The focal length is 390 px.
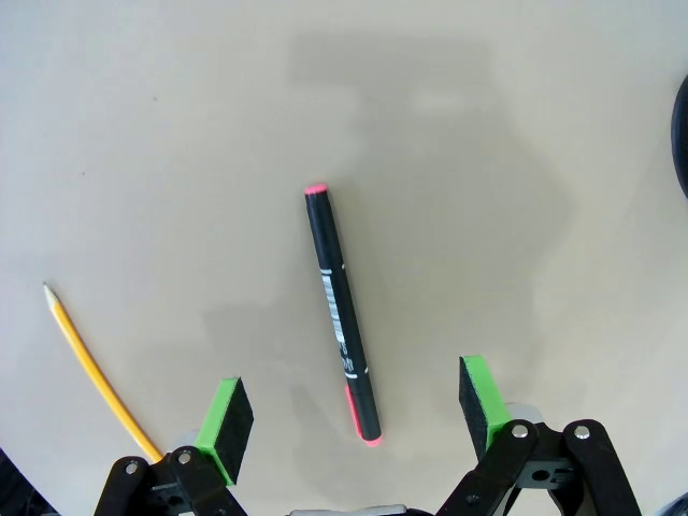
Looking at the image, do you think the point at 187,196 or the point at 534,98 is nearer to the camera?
the point at 534,98

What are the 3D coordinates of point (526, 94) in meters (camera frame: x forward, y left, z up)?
(0.136, -0.073, 0.069)

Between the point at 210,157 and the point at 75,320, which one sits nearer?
the point at 210,157

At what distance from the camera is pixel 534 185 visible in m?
0.148

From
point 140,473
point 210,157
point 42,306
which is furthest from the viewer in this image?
point 42,306

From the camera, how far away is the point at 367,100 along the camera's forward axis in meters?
0.143

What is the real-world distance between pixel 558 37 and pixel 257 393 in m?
0.224

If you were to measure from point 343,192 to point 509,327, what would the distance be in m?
0.099

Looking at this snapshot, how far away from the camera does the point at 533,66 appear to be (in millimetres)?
131

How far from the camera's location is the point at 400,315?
0.174 meters

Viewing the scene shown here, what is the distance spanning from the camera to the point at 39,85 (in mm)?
147

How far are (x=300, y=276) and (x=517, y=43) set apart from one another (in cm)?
13.7

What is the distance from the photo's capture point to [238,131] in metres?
0.152

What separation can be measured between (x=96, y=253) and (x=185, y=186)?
0.227 ft

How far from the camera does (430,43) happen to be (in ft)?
0.436

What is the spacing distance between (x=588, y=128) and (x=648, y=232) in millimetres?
62

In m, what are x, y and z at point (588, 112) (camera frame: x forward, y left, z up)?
(0.134, -0.103, 0.065)

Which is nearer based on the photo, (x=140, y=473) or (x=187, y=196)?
(x=140, y=473)

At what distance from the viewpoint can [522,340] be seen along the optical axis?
17.3 centimetres

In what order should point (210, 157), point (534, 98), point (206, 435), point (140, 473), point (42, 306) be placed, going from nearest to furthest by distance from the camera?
point (140, 473)
point (206, 435)
point (534, 98)
point (210, 157)
point (42, 306)

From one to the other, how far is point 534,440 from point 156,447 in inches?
9.42

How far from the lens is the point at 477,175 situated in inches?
5.89

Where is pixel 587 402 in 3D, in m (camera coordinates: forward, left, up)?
(0.184, -0.138, -0.079)
